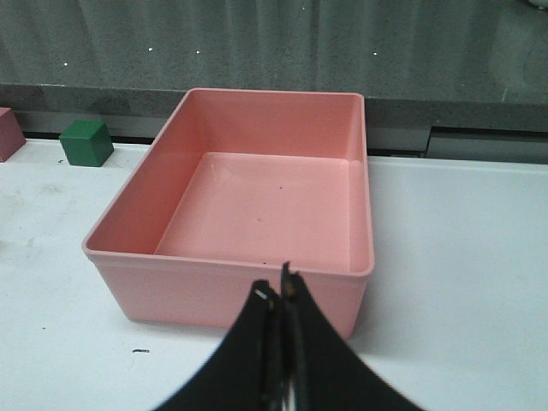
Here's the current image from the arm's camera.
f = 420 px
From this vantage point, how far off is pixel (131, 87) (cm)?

61.0 cm

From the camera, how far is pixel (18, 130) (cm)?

66.2 cm

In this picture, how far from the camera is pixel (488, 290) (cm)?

43.1 cm

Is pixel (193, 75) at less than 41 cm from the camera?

no

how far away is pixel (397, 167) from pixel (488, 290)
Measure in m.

0.220 m

